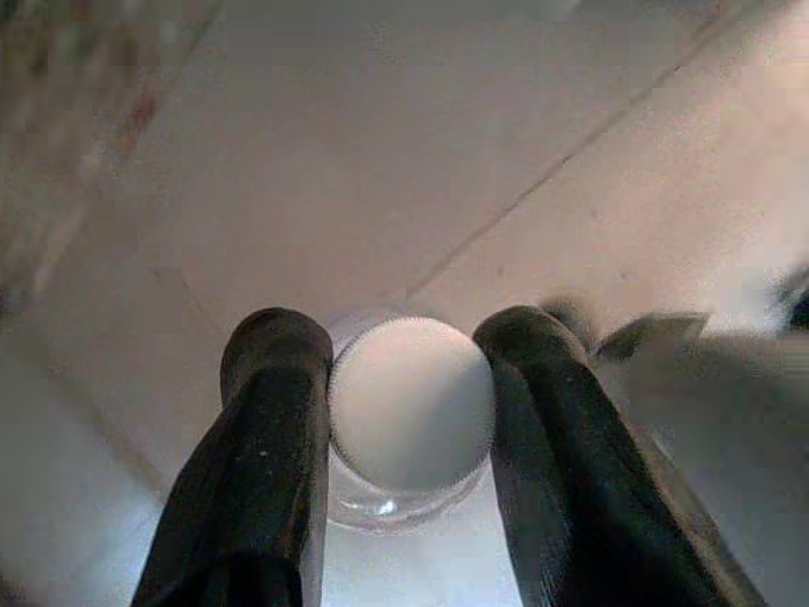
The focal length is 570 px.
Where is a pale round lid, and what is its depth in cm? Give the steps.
Pixel: (412, 395)
Opposite edges: (411, 318), (411, 490)
Size in pixels = 490 - 318 = 172 px
Physical size ~ 2.7 cm
Distance = focal length * physical size / size in pixels = 570 * 2.7 / 172 = 8.9 cm
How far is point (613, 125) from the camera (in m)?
0.554
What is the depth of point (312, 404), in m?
0.077
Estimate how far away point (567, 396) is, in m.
0.070
